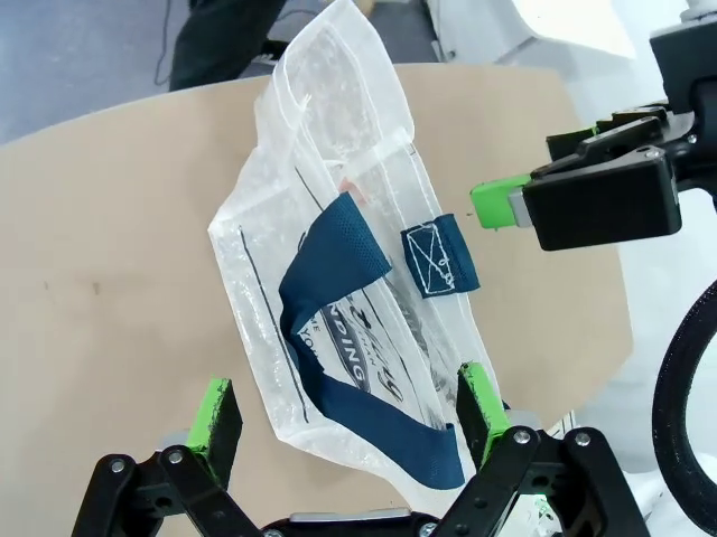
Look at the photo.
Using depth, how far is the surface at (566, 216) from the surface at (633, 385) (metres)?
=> Estimated: 1.208 m.
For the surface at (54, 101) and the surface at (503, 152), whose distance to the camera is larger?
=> It would be the surface at (54, 101).
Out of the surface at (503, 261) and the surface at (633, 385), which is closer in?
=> The nearer one is the surface at (503, 261).
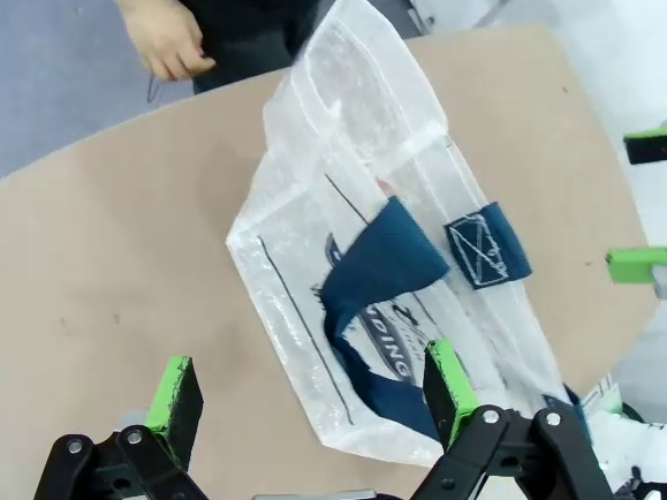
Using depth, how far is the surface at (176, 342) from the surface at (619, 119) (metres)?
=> Estimated: 1.169 m.
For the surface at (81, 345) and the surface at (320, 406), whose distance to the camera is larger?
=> It would be the surface at (320, 406).
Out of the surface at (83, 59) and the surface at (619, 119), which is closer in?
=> The nearer one is the surface at (619, 119).
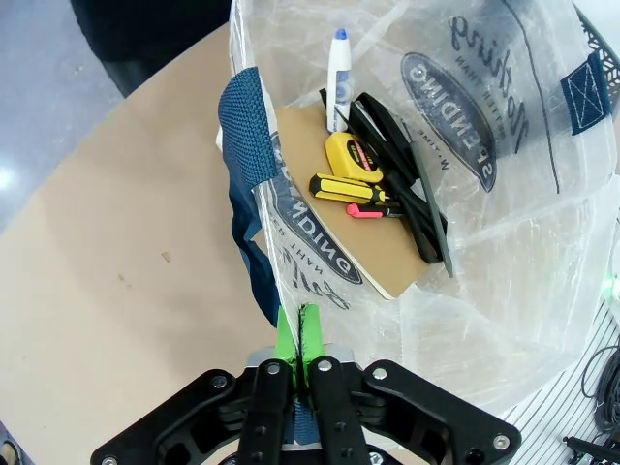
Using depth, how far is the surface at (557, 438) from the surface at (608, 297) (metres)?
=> Estimated: 0.316 m.
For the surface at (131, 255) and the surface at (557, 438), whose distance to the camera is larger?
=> It would be the surface at (557, 438).
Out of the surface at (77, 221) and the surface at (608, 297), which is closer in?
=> The nearer one is the surface at (77, 221).
